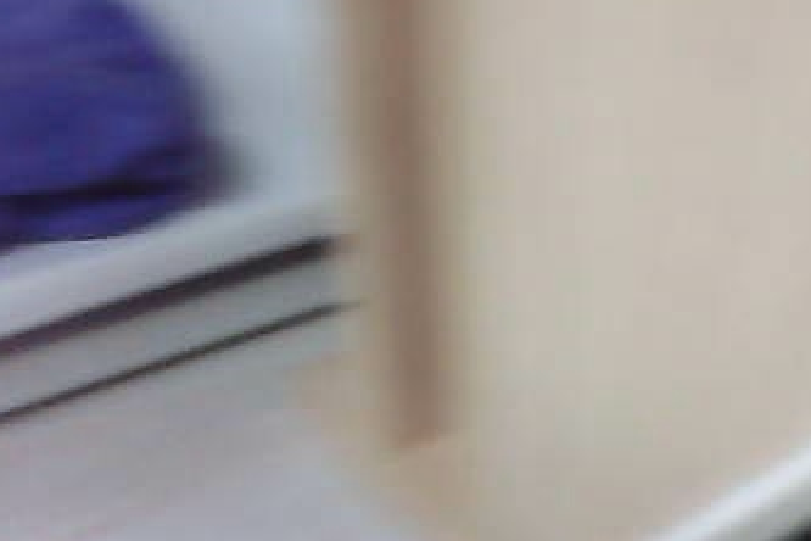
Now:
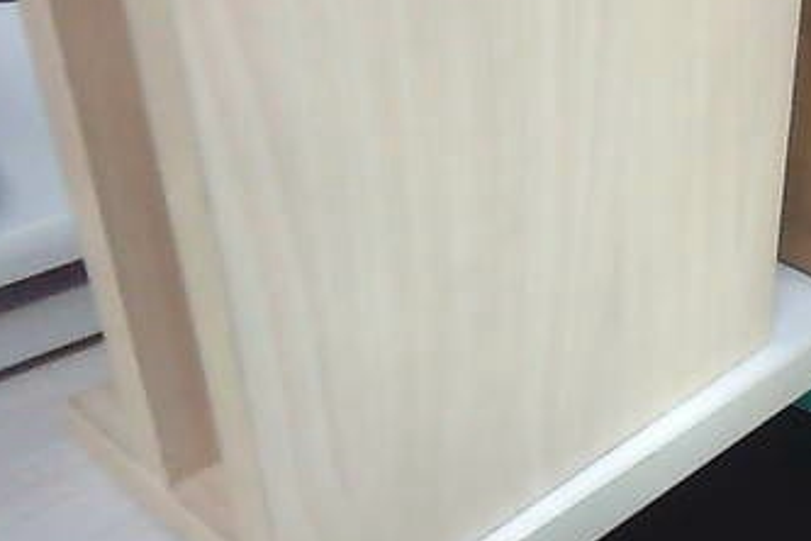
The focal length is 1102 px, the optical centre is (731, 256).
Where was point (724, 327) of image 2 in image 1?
out of view
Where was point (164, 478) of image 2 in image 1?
[383, 450]
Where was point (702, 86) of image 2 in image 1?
out of view
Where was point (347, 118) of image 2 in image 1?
[594, 119]
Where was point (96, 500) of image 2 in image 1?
[311, 464]
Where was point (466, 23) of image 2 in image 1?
[708, 31]
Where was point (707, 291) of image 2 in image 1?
out of view
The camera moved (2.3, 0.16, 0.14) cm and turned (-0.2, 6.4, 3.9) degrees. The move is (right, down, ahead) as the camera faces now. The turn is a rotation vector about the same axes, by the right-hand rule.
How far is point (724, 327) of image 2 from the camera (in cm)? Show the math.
Match in image 1: out of view, so can't triangulate
Depth ≈ 39.1 cm
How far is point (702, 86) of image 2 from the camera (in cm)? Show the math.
Match in image 1: out of view, so can't triangulate
Depth ≈ 33.0 cm
